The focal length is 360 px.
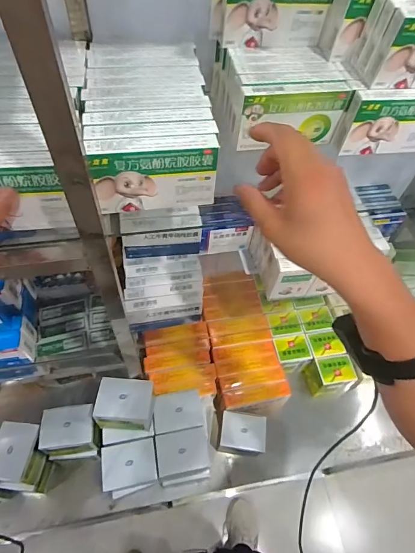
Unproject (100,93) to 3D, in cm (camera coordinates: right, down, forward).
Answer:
(-11.4, -19.4, 37.7)

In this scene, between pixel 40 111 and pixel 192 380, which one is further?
pixel 192 380

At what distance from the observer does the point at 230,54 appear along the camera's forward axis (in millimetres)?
441

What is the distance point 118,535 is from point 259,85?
1.578 meters

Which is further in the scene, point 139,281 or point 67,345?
point 67,345

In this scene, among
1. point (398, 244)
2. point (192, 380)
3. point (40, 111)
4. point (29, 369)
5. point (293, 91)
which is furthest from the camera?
point (398, 244)

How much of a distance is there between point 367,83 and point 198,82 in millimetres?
199

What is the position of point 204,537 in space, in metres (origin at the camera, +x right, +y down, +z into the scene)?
(-0.013, 1.026, 1.395)

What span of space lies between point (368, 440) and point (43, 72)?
92.3 centimetres

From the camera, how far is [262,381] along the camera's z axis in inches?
31.98

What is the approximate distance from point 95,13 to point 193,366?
666mm

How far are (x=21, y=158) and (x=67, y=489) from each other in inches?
31.55

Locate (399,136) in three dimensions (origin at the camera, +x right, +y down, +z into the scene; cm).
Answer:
(24.5, -17.9, 45.4)

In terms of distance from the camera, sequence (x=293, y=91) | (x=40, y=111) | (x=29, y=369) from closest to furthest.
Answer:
1. (x=40, y=111)
2. (x=293, y=91)
3. (x=29, y=369)

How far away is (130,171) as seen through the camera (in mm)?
344

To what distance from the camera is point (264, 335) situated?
0.874 meters

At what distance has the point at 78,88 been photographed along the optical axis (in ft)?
1.245

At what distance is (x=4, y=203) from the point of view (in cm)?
31.4

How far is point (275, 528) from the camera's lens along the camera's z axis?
1.477 m

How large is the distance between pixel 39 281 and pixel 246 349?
482mm

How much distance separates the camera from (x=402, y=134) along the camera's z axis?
45.2 centimetres

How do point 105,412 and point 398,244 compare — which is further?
point 398,244

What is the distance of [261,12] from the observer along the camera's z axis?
0.424m
